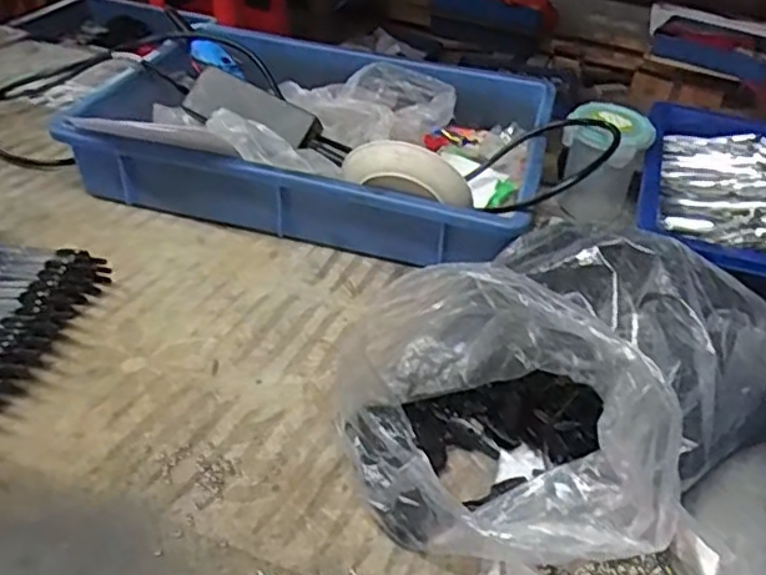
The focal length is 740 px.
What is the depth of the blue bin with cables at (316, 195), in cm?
71.6
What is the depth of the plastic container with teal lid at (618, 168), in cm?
74.2
